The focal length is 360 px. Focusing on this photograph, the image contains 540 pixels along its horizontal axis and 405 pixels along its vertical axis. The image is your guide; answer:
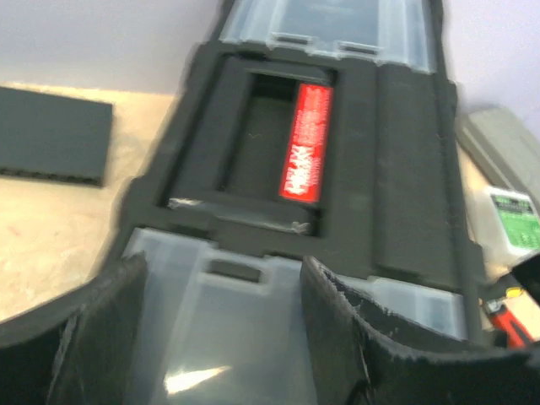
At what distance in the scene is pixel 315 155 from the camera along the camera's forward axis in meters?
0.20

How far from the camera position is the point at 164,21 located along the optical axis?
39.0 centimetres

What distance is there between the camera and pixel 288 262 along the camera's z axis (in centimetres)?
15.8

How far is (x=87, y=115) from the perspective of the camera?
0.38 m

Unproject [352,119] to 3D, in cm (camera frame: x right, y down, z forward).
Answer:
(4.3, -4.5, 20.3)

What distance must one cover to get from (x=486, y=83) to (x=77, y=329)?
695 mm

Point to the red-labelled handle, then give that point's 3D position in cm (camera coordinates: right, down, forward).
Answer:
(308,144), at (1.9, -3.1, 20.0)

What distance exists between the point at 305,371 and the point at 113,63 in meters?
0.41

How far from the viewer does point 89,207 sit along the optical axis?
355mm

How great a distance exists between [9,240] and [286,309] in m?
0.30

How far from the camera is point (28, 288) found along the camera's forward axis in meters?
0.30

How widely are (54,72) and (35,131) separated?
0.339 feet

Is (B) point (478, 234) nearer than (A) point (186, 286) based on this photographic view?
No

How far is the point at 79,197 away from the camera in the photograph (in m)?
0.36

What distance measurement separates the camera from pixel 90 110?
382 millimetres

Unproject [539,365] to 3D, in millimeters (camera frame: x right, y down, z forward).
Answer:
(26, 16, 38)

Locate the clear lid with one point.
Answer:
(218, 354)

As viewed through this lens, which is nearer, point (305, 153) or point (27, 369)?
point (27, 369)

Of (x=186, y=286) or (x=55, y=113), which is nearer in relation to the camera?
(x=186, y=286)
